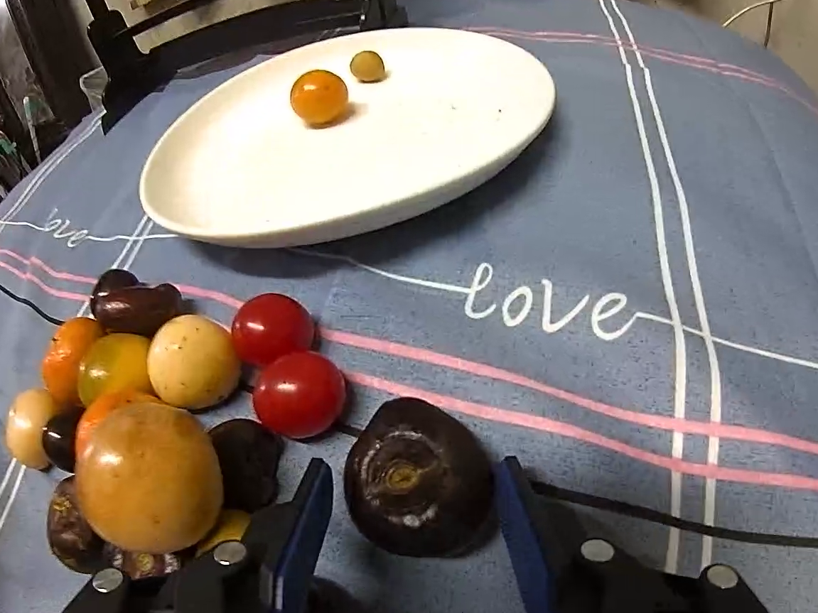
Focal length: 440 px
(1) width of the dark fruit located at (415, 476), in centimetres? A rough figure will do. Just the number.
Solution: 4
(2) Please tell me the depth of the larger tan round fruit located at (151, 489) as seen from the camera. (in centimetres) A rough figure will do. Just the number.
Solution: 9
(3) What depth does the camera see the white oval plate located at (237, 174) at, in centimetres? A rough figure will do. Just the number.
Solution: 24
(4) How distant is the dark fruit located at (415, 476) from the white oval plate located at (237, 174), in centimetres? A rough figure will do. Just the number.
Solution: 22
